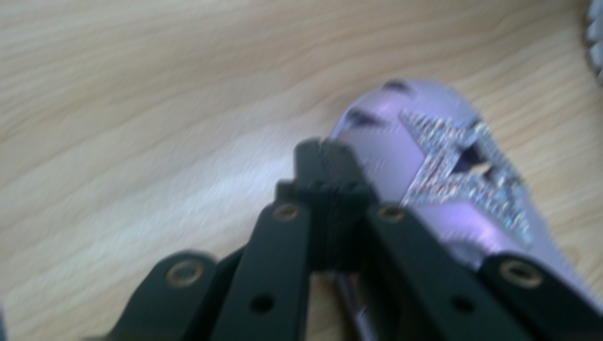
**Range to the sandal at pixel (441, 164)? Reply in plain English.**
The sandal at pixel (441, 164) sits about 0.090 metres away.

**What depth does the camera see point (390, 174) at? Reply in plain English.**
I'd estimate 0.095 metres.

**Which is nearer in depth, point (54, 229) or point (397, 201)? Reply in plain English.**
The closer one is point (397, 201).

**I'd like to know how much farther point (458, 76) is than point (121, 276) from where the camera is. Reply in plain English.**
by 0.054 metres

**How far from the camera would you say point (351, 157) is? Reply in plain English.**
0.096 metres or so.

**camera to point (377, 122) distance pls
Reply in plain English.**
I'd estimate 0.106 metres.

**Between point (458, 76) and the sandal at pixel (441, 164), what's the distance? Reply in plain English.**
Looks like 0.101 metres.

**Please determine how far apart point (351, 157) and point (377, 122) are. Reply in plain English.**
Approximately 0.018 metres.

